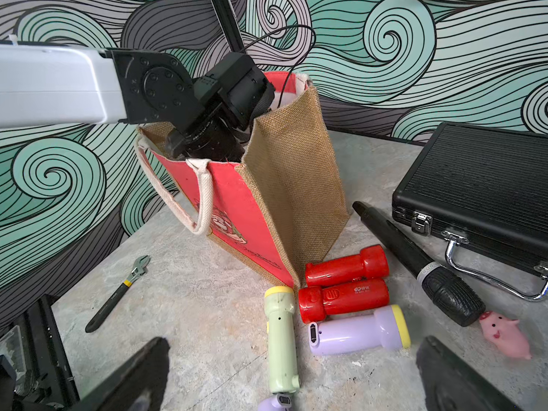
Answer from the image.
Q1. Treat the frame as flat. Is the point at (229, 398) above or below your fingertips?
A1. below

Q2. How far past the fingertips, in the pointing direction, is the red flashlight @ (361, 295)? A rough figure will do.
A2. 20 centimetres

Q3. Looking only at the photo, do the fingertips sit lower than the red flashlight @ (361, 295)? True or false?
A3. true

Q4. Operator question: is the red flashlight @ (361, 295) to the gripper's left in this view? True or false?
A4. false

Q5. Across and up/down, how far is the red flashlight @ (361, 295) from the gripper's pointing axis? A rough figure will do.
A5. right by 10 centimetres, then down by 17 centimetres

